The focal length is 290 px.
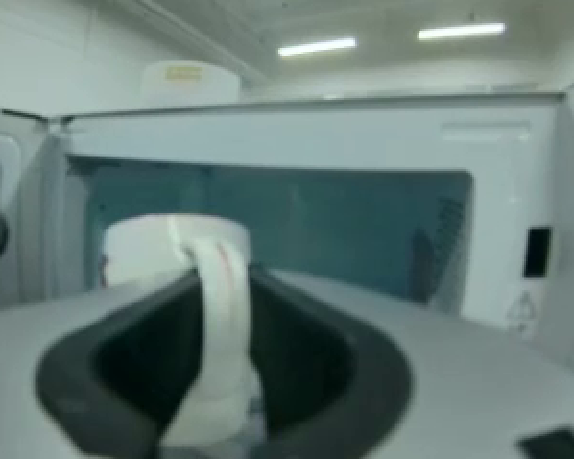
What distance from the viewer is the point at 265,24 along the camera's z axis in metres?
4.336

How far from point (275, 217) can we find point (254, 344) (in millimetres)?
316

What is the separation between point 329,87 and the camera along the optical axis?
5116 mm

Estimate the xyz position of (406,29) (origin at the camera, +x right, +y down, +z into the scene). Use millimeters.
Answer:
(2292, -3303, 4237)

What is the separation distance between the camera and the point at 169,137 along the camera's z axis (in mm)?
157

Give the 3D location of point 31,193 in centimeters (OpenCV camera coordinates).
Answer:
(-20.0, -1.4, 17.7)

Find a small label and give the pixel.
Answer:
(525, 310)

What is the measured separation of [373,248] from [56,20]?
349.9cm

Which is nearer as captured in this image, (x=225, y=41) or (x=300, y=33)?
(x=225, y=41)

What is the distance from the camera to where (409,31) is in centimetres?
423.7

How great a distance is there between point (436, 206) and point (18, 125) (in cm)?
31.9

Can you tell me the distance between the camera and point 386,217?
0.381 m

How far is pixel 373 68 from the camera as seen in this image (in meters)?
4.716

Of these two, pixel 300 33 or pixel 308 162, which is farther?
pixel 300 33

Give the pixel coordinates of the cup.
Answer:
(152, 252)

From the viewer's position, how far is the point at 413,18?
3.923 metres

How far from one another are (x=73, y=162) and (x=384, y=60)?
5.629m

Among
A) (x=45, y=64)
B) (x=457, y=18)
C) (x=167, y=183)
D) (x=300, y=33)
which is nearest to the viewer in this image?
(x=167, y=183)

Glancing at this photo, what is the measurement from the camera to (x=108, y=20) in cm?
234.8
